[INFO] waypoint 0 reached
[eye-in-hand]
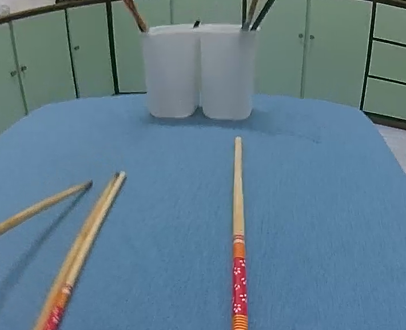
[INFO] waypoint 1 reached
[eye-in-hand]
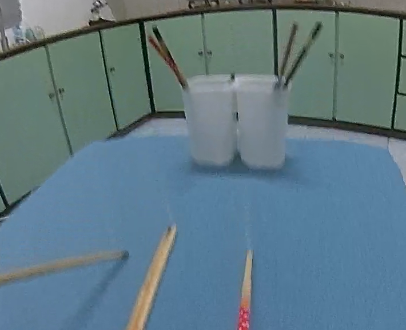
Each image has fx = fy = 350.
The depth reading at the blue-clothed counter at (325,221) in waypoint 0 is 26 cm.
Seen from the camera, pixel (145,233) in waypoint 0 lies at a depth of 26 cm.
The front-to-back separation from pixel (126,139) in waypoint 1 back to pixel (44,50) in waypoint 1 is 96 cm.
